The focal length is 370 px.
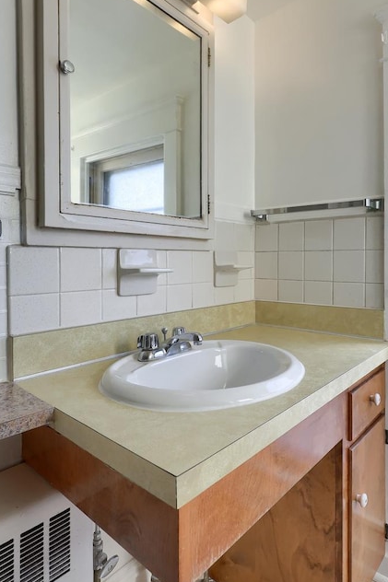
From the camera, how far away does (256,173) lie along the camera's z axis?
5.12ft

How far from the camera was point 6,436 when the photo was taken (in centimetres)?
67

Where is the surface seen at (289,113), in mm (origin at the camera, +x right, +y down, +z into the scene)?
(397, -732, 1429)

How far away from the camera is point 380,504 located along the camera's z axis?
1198 mm

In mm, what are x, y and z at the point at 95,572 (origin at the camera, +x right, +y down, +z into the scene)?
(-226, 659, 932)

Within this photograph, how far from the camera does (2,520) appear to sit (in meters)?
0.76

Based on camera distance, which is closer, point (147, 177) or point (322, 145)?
point (147, 177)

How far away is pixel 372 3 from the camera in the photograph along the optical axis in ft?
3.87

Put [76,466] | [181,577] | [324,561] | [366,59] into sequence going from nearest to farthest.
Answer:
[181,577]
[76,466]
[324,561]
[366,59]

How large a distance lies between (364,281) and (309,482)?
676 millimetres

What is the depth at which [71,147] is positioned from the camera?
929 mm

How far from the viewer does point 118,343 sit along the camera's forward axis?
108cm

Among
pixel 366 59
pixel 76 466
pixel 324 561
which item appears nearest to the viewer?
pixel 76 466

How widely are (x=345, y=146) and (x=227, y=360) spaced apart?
2.93ft

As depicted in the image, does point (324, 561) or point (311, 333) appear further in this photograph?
point (311, 333)

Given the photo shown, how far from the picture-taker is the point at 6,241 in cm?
87

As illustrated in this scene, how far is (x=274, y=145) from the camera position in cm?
149

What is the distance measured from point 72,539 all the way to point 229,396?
50cm

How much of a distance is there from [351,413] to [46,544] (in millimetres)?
771

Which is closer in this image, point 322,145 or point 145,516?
point 145,516

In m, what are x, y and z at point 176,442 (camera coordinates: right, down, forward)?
(-0.02, 0.23, 0.59)

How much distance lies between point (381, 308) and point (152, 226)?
32.4 inches

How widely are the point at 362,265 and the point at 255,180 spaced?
60 cm
